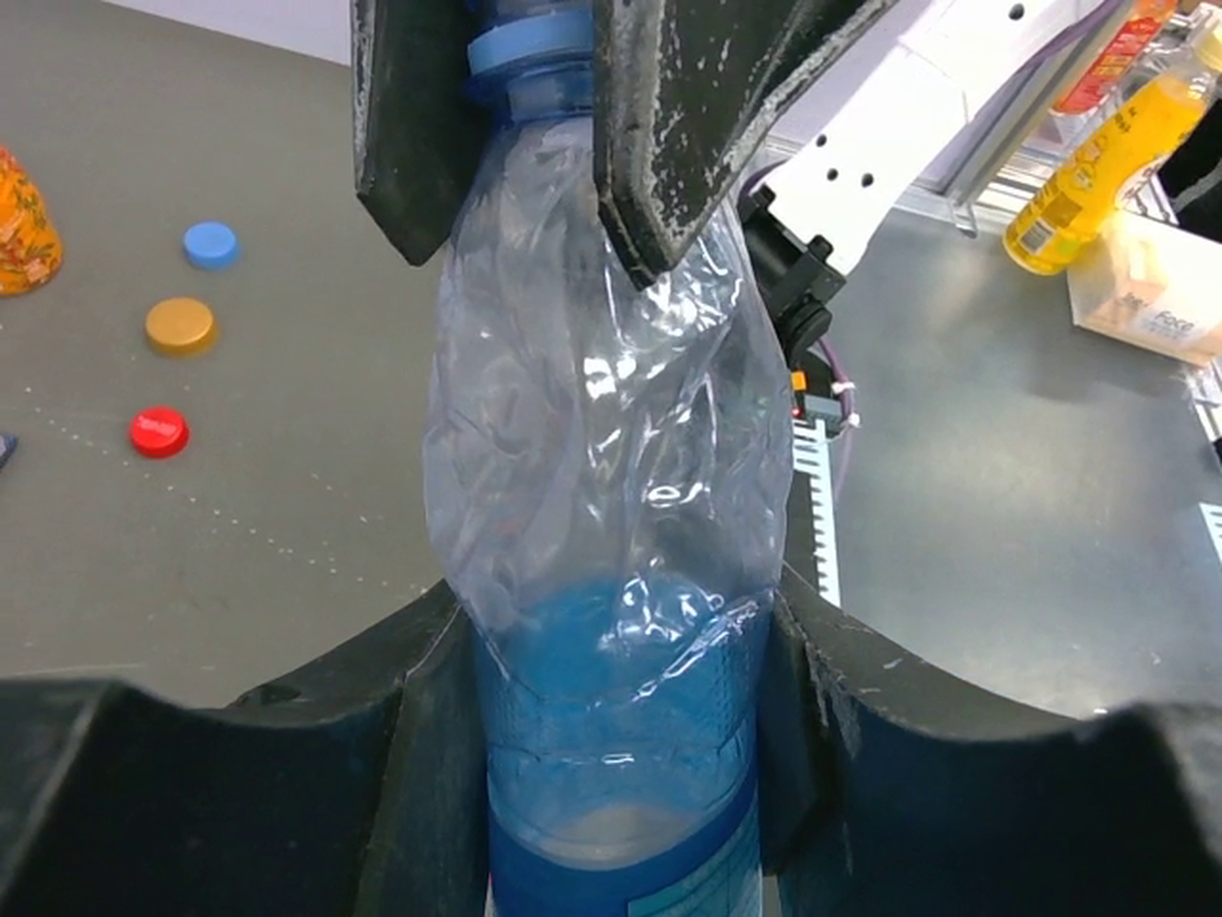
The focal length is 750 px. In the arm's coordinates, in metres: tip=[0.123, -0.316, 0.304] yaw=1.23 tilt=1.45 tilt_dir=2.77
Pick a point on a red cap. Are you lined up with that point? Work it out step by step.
Red cap: at (159, 430)
Where the gripper would land if lowered straight down: (625, 555)
Gap right in the image ~ -0.221 m
Gap up in the image ~ 0.180 m
Image right, in the arm's axes = (cos(yaw), sin(yaw)) = (cos(1.23), sin(1.23)) = (0.334, 0.942)
Image up, in the arm's axes = (-sin(yaw), cos(yaw)) = (-0.942, 0.334)
Move = gap right * image right + gap up * image up = -0.221 * (0.334, 0.942) + 0.180 * (-0.942, 0.334) = (-0.243, -0.148) m
Target = tip + move = (0.123, -0.316) + (-0.243, -0.148) = (-0.120, -0.464) m
Length of the move = sqrt((-0.243)**2 + (-0.148)**2) = 0.285 m
Lined up (within 0.02 m)? 0.285 >= 0.02, so no
